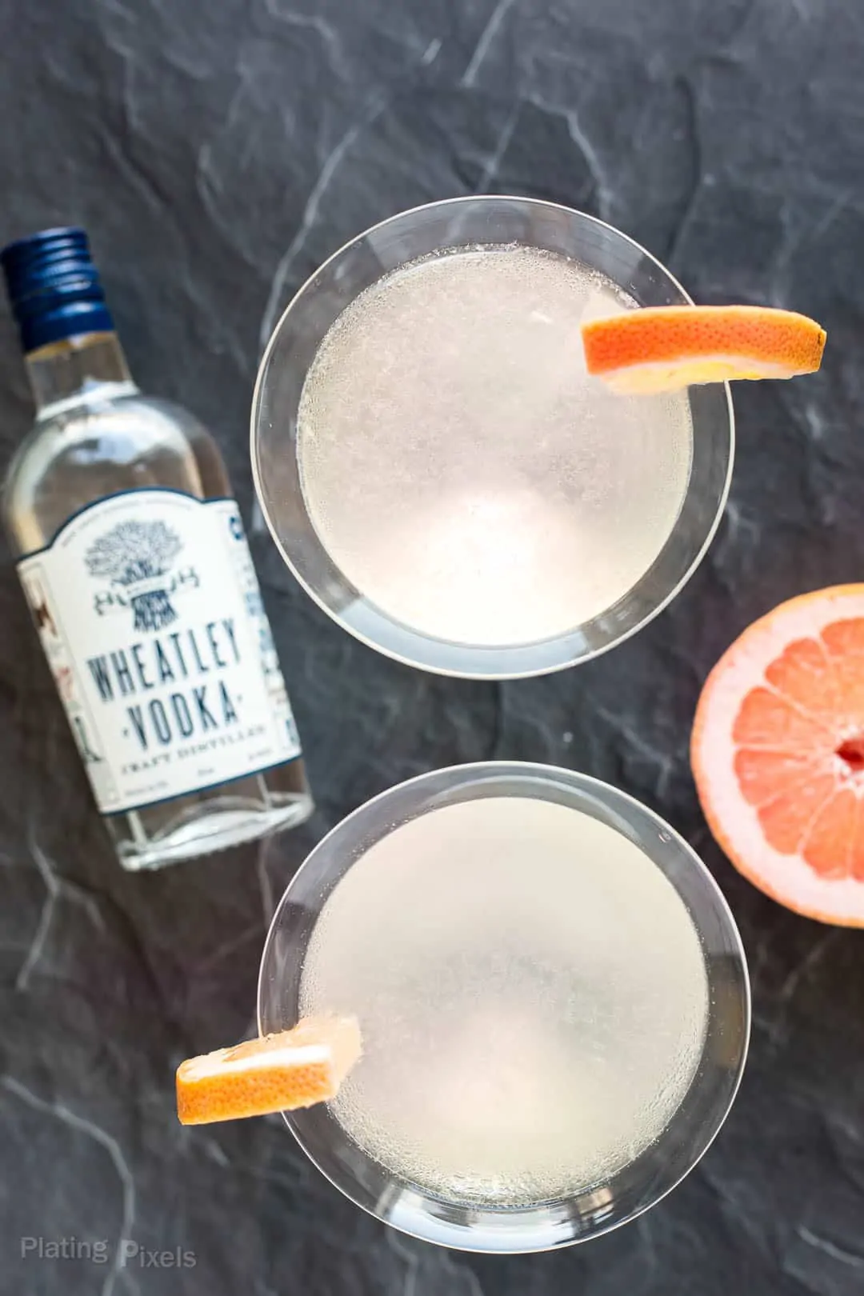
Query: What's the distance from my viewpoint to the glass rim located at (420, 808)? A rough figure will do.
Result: 45 centimeters
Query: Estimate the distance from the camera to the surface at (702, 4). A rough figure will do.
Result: 48 centimeters
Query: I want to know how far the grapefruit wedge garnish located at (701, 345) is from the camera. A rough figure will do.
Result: 40 centimeters
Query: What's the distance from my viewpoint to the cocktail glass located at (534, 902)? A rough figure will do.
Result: 44 centimeters
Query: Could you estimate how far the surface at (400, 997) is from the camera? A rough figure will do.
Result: 44 centimeters
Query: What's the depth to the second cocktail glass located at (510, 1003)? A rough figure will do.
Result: 44 centimeters
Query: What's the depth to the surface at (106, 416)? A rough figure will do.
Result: 45 centimeters
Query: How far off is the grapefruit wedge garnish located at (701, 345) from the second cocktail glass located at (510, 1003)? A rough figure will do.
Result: 16 centimeters
